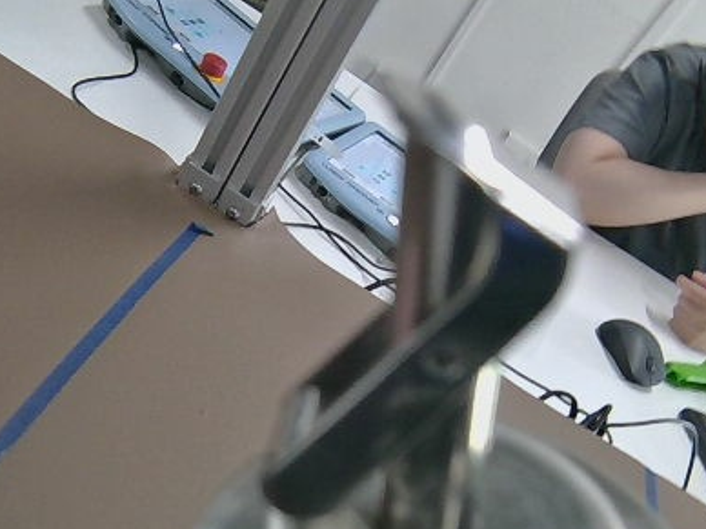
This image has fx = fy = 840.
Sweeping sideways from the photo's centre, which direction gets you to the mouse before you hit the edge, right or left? right
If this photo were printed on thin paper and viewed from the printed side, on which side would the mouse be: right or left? right
